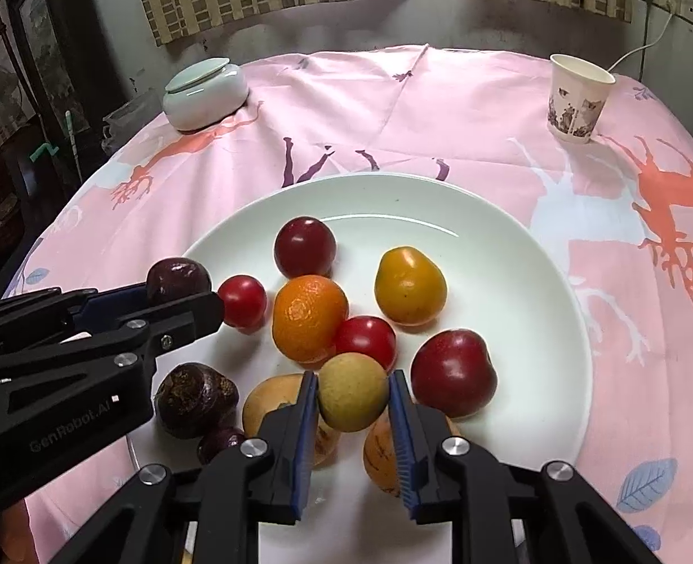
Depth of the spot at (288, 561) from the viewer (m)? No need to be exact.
0.12 m
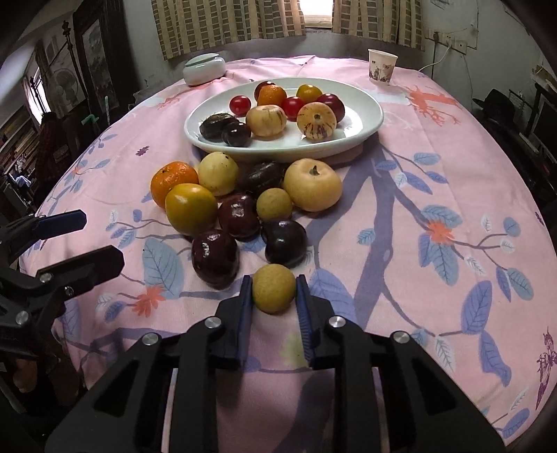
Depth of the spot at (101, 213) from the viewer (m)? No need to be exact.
0.20 m
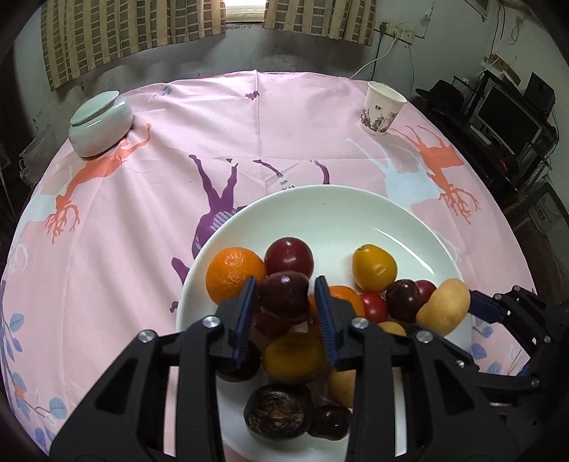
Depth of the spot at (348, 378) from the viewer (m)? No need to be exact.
0.11 m
